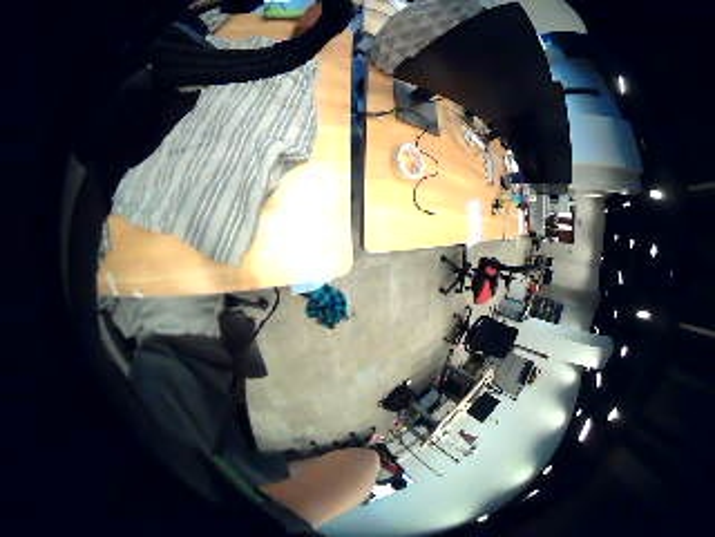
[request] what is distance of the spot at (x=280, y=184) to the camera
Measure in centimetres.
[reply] 30.2 centimetres
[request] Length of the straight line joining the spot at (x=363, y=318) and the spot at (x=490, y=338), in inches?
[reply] 56.0 inches
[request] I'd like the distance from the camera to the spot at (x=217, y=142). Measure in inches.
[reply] 8.5 inches
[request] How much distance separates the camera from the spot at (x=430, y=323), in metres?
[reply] 1.755 metres
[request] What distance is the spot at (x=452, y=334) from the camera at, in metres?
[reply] 2.017 metres
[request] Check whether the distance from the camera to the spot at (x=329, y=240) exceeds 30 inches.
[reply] no
